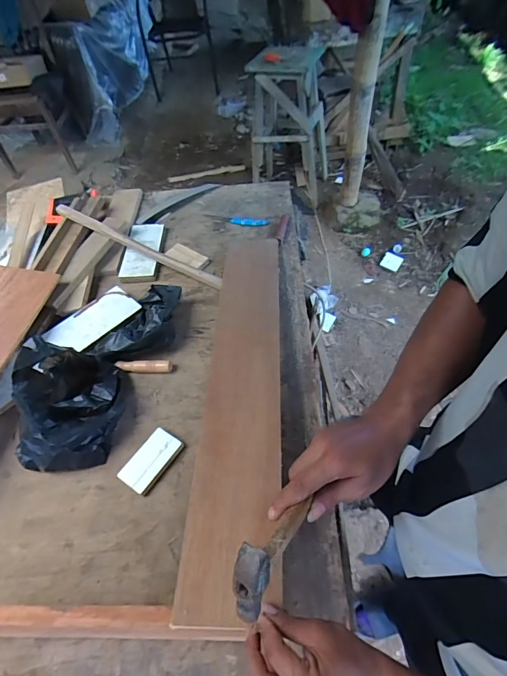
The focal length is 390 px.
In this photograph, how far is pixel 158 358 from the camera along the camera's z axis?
0.779m

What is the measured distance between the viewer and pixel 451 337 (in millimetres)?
453

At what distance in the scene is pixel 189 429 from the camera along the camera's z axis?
685 millimetres

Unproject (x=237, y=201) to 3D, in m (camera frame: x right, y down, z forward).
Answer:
(-0.045, -0.376, 1.063)

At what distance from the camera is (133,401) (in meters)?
0.734

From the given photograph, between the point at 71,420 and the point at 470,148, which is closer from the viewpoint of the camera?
the point at 71,420

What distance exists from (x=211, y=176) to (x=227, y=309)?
1987mm

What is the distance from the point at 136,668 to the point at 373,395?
4.198 ft

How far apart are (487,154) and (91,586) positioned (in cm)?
278.5

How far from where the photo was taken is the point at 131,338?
74.1 centimetres

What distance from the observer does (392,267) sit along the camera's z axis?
1.922 m

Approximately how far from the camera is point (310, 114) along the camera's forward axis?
200.3 cm

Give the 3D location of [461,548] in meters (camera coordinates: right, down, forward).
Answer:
(0.190, 0.193, 0.353)

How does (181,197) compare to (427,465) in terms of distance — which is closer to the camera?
(427,465)

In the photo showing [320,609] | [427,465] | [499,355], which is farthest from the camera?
[320,609]

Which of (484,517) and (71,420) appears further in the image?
(71,420)

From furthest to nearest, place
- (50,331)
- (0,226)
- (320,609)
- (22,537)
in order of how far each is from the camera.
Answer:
(0,226) > (50,331) > (22,537) > (320,609)

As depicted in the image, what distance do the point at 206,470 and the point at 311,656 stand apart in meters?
0.242

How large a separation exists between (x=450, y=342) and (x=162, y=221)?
81.1cm

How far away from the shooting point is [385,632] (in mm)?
1158

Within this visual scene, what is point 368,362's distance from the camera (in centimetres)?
167.2

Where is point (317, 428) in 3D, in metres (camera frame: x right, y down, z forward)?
(0.110, 0.157, 0.667)

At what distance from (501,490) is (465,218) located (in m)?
2.041
